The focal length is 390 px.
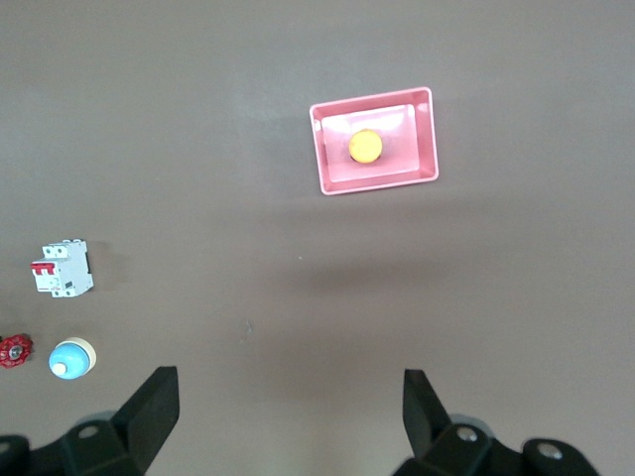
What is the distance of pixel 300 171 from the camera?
1.788 feet

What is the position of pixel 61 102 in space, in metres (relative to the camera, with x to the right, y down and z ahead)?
(-0.371, -0.196, 0.545)

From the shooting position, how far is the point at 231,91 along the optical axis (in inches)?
20.79

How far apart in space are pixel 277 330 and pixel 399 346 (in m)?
0.19

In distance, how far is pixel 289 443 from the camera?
2.091 ft

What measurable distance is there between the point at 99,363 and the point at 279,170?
43.8 cm

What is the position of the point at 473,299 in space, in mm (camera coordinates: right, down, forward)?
(228, 90, 568)

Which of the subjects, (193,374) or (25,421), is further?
(25,421)

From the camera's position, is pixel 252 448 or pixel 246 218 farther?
pixel 252 448

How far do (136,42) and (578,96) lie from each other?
0.60m

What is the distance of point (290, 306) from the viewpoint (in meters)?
0.59

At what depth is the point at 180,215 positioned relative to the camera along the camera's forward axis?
56.8cm

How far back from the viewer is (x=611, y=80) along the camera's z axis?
0.50 meters

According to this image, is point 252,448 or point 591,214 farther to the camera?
point 252,448

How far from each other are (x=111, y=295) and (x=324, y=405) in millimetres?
382

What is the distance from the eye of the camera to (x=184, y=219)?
0.57 metres

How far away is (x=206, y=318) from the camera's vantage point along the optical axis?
1.966ft

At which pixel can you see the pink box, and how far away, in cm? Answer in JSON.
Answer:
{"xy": [372, 98], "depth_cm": 46.2}
